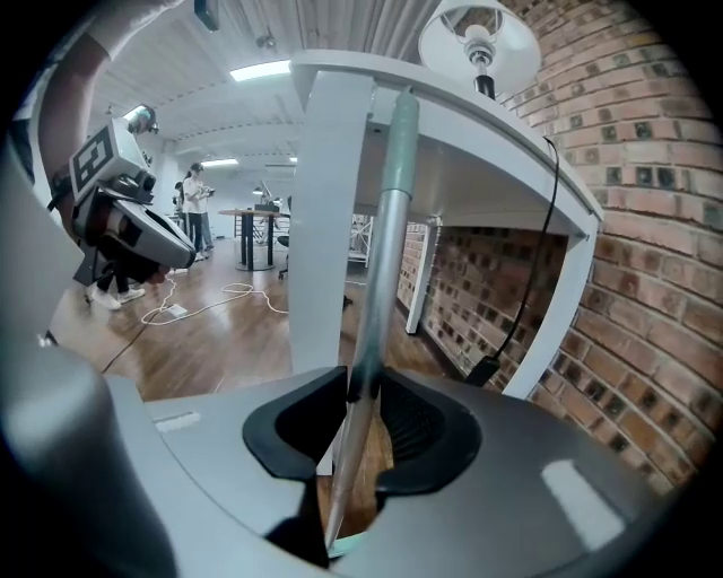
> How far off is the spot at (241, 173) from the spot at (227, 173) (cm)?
51.3 centimeters
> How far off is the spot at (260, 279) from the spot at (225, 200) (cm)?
515.7 centimeters
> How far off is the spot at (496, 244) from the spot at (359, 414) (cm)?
69.1 centimeters
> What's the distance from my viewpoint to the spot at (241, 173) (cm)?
416.1 centimeters
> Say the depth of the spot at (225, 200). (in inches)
172.4 inches
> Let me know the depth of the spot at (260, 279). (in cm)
170.2 centimeters
